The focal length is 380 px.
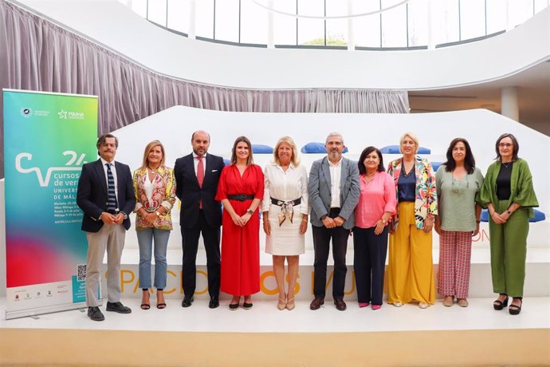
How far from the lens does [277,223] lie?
127 inches

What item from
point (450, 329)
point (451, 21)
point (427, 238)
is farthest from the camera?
point (451, 21)

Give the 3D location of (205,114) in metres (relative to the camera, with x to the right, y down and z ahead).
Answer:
(-1.48, -1.46, 8.15)

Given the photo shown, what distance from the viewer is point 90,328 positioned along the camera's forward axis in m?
2.85

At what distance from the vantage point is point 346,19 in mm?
11039

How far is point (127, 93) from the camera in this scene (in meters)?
8.02

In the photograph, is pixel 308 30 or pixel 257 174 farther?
pixel 308 30

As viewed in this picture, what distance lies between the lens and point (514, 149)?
3135 mm

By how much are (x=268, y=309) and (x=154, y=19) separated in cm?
862

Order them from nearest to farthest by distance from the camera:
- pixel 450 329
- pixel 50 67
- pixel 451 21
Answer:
pixel 450 329
pixel 50 67
pixel 451 21

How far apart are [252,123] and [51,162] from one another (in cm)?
561

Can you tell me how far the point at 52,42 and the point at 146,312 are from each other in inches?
204

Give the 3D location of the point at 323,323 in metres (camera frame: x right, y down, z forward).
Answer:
(0.37, 1.07, 2.95)

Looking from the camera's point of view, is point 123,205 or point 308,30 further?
point 308,30

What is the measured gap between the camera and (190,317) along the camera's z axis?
307cm

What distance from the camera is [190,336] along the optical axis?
2.77 m

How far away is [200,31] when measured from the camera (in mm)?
10320

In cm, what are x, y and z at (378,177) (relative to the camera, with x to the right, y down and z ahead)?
(89, -5, 330)

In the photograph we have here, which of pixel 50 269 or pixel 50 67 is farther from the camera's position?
pixel 50 67

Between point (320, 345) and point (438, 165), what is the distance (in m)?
5.23

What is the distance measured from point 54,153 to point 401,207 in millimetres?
2980

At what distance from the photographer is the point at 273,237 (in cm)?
322

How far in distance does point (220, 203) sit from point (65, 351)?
1.60m
